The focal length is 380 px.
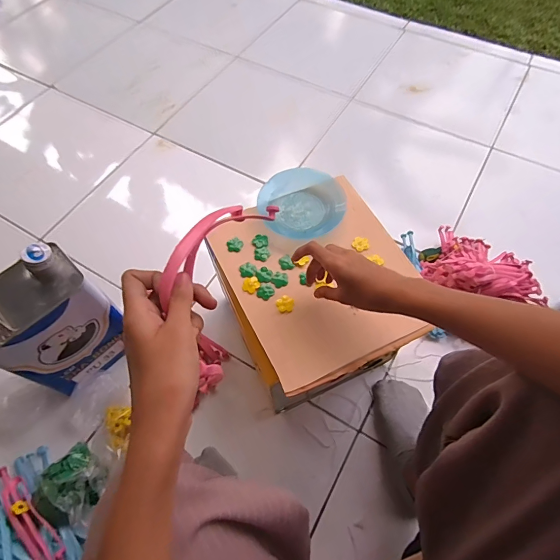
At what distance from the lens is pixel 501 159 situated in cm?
96.3

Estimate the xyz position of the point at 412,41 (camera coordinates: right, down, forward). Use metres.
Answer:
(0.395, -0.711, 1.122)

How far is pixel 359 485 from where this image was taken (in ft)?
2.010

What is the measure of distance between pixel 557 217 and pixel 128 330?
1.065m

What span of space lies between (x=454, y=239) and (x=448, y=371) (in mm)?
333

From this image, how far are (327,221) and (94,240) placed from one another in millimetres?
594

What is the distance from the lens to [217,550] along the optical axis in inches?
10.42

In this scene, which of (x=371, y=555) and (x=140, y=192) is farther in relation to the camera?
(x=140, y=192)

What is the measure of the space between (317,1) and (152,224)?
0.950 m

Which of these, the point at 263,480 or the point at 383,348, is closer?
the point at 383,348

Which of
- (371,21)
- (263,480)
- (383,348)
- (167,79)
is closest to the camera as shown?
(383,348)

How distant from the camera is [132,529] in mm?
206

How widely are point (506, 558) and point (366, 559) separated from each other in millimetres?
276

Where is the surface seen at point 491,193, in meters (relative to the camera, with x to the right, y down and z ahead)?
(0.576, -0.236, 1.028)

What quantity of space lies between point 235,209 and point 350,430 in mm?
475

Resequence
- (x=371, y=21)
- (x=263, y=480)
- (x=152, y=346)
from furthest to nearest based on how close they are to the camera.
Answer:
(x=371, y=21) > (x=263, y=480) > (x=152, y=346)

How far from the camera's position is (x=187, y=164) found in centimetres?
97.0

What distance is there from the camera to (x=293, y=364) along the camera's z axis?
464 mm

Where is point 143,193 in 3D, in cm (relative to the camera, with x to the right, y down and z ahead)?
(-34.0, -21.5, 94.1)

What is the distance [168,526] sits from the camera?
22.7 cm

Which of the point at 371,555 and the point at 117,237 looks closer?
the point at 371,555

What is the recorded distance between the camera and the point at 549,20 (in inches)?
62.63

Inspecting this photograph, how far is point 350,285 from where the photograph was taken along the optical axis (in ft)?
1.341
